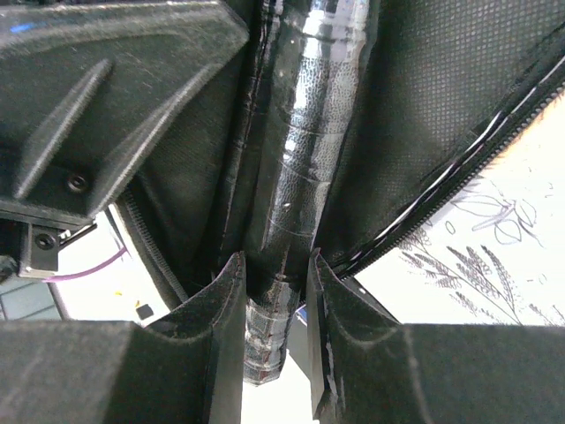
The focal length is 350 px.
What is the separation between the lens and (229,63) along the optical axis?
0.371 feet

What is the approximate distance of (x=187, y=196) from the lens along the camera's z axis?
5.49 inches

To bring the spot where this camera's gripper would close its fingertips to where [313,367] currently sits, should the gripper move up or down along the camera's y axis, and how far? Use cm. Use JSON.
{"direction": "down", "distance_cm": 2.6}

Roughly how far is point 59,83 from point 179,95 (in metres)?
0.030

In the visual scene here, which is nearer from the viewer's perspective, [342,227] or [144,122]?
[144,122]

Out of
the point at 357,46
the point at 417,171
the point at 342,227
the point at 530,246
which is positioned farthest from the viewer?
the point at 342,227

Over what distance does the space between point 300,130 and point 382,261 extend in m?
0.092

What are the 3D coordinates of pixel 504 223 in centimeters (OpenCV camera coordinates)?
(7.8, 0.3, 12.1)

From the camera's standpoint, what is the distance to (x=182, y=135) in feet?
0.410

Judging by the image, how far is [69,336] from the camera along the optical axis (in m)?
0.033

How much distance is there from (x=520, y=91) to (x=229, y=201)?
0.346 feet

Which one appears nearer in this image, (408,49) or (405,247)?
(408,49)

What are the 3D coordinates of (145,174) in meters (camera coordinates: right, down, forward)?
(-0.052, -0.016, 0.130)

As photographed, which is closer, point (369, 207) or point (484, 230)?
point (484, 230)

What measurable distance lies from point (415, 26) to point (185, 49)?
0.080 m

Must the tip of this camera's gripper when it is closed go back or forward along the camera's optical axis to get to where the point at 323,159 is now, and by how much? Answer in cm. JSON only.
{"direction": "back", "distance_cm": 3.8}

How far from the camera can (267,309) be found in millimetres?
139

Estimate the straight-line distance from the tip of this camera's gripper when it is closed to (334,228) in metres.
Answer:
0.038

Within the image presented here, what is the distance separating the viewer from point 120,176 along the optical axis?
0.111 m

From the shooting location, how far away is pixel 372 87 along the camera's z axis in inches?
5.36

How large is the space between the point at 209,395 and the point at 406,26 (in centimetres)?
12.7

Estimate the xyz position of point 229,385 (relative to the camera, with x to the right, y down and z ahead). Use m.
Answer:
(-0.012, 0.039, 0.079)

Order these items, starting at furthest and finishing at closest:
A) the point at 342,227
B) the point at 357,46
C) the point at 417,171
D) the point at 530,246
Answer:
the point at 342,227, the point at 417,171, the point at 530,246, the point at 357,46

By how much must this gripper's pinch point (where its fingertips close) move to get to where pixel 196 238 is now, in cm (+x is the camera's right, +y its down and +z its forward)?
(-3.7, -0.9, 0.4)

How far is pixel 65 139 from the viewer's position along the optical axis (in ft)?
0.332

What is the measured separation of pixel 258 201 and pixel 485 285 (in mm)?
94

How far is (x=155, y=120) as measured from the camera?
104mm
